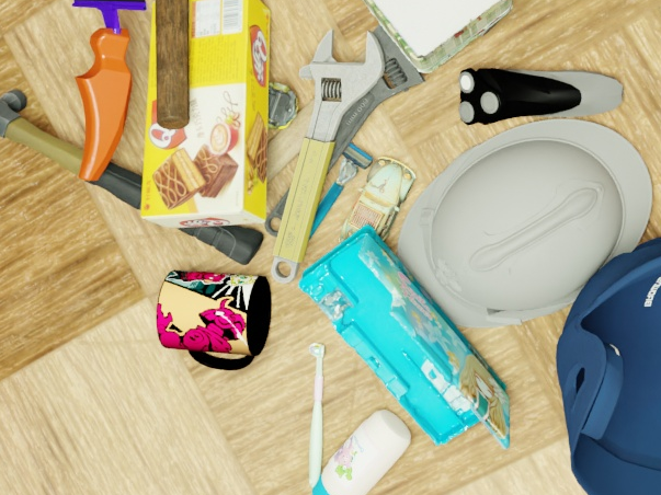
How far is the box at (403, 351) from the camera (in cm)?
96.3
